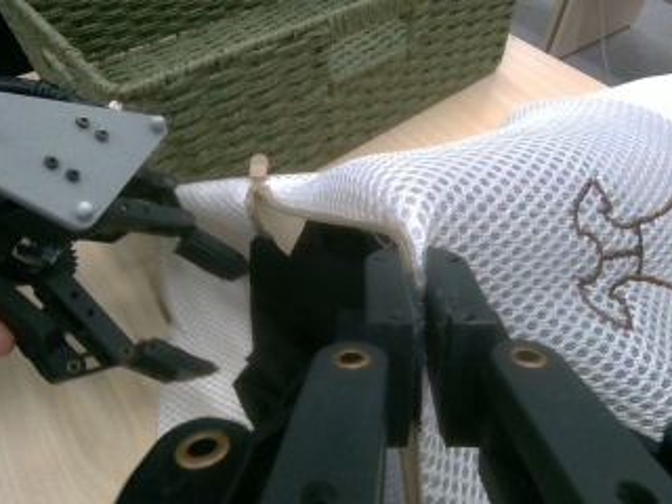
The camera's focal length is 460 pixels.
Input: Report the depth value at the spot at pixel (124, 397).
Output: It's 27.1 centimetres away.
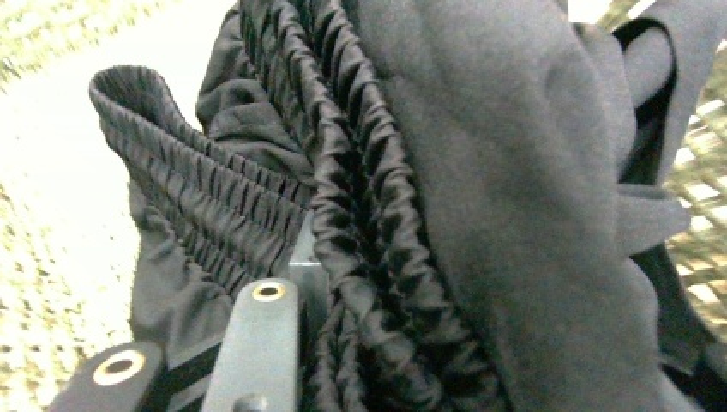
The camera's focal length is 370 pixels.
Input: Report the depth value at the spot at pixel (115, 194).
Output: It's 21.5 centimetres away.
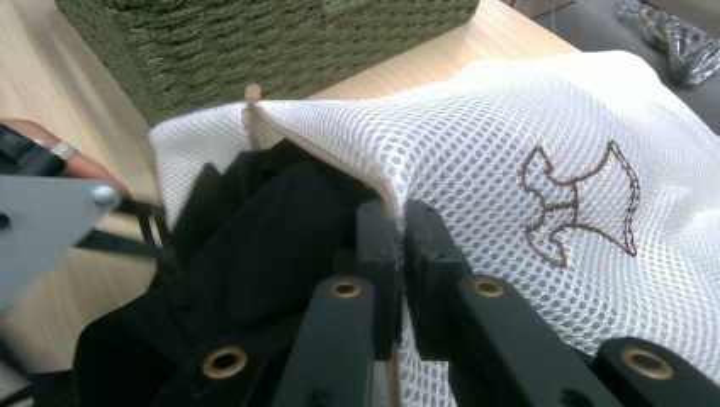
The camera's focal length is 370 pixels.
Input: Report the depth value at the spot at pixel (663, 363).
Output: It's 5.5 centimetres away.
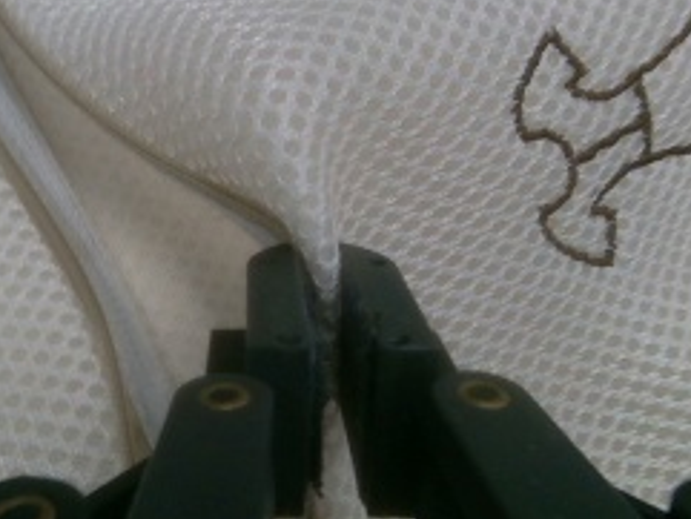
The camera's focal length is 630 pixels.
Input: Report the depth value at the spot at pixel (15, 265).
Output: It's 11.3 centimetres away.
